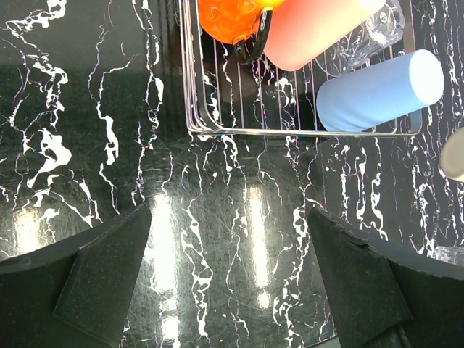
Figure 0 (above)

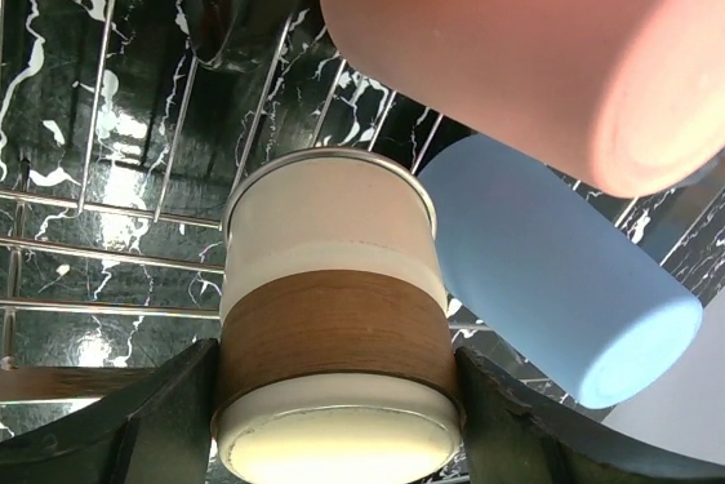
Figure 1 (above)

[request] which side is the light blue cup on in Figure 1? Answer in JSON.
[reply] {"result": "right"}
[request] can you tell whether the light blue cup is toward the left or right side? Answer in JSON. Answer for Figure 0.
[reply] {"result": "right"}
